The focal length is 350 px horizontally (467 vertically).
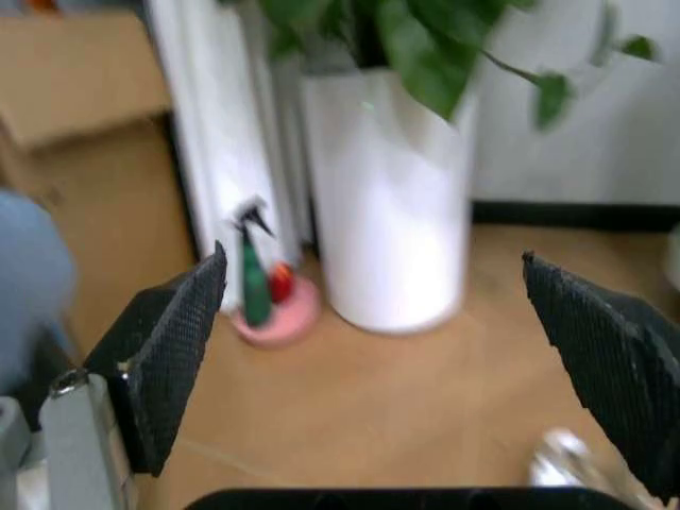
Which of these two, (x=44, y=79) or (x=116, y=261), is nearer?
(x=44, y=79)

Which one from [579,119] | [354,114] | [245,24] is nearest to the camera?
[354,114]

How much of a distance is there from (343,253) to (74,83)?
23.53 inches

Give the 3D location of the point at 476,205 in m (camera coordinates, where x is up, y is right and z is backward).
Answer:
(0.125, 0.448, -1.094)

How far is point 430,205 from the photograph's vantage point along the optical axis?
666 millimetres

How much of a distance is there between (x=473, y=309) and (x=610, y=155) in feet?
1.788

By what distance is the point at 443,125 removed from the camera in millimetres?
621

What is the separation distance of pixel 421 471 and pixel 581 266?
63.7cm

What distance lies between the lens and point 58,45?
0.663 m

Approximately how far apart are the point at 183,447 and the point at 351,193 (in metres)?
0.472

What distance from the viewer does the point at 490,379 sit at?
0.631m

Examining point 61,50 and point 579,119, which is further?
point 579,119

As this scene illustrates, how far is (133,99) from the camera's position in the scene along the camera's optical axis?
0.758m

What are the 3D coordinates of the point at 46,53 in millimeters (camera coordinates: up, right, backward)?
(291, -553, -642)

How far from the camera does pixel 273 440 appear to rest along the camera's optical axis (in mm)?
598

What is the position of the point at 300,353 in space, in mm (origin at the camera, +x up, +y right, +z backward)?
(-160, -82, -759)

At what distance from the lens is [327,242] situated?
0.791m

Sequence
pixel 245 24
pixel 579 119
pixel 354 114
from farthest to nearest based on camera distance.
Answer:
pixel 579 119, pixel 245 24, pixel 354 114

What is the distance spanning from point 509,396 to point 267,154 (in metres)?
0.661

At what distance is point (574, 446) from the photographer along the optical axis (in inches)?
18.22

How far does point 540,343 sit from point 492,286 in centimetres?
18.1

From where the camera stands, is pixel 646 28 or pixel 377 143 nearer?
pixel 377 143

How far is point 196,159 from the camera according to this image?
0.842 meters
